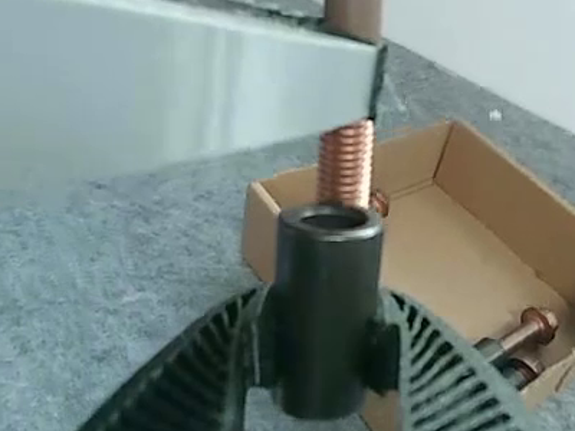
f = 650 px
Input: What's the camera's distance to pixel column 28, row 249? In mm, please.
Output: approximately 342 mm
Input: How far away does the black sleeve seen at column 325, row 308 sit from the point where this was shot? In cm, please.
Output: approximately 11.1 cm
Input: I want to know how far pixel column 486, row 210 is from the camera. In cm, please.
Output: approximately 37.9 cm
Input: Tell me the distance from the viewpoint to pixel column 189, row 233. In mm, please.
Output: approximately 363 mm
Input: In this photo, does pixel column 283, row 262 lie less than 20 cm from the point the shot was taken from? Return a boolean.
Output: true
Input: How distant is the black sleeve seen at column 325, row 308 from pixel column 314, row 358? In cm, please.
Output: approximately 1.0 cm
